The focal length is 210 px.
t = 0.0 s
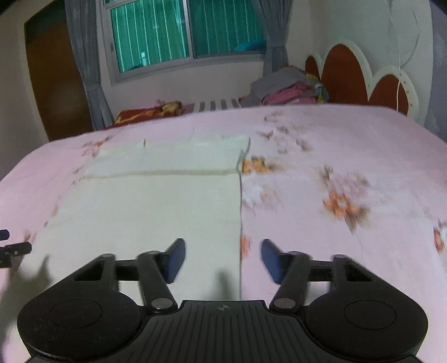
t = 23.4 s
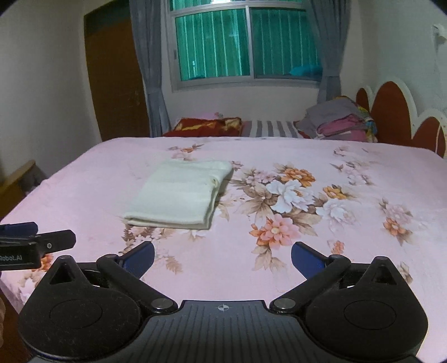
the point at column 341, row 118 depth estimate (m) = 1.4
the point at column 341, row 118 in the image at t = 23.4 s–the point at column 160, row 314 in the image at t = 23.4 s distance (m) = 1.7
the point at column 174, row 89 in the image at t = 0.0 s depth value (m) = 1.9
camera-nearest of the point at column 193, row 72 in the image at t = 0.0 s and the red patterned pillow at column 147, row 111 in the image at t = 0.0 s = red patterned pillow at column 147, row 111 in the image at t = 0.0 s
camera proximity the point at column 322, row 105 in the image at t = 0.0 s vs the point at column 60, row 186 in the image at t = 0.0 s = point at column 60, row 186 in the image at t = 0.0 s
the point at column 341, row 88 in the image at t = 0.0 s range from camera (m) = 1.2
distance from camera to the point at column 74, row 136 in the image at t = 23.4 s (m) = 2.1
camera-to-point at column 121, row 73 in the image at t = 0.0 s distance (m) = 1.7
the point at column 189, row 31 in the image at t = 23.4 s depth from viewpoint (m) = 1.7
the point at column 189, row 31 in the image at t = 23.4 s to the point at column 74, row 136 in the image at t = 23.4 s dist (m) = 1.9
